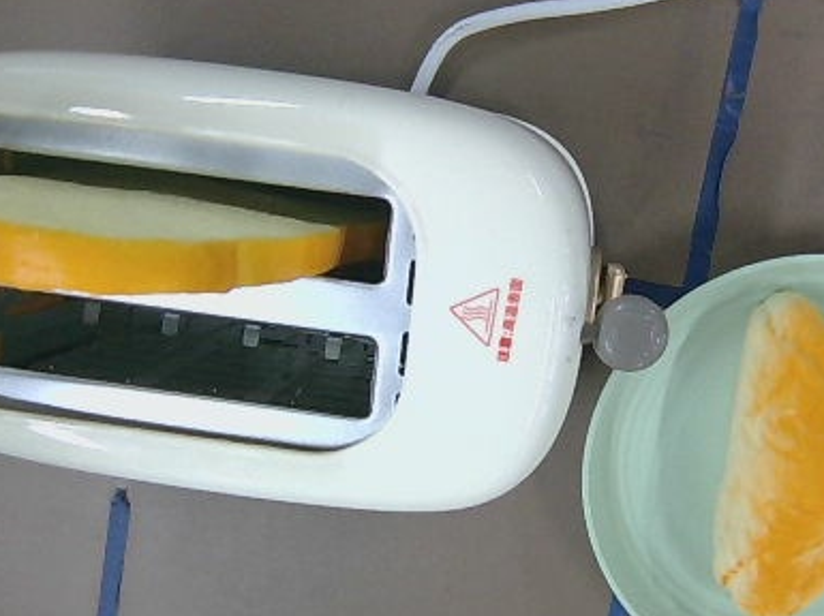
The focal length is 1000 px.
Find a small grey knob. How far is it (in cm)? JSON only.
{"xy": [632, 321], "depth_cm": 30.4}
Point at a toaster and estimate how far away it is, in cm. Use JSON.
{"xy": [403, 379], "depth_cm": 29.5}
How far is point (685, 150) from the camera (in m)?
0.43
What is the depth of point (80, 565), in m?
0.48
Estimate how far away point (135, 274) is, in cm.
22.6
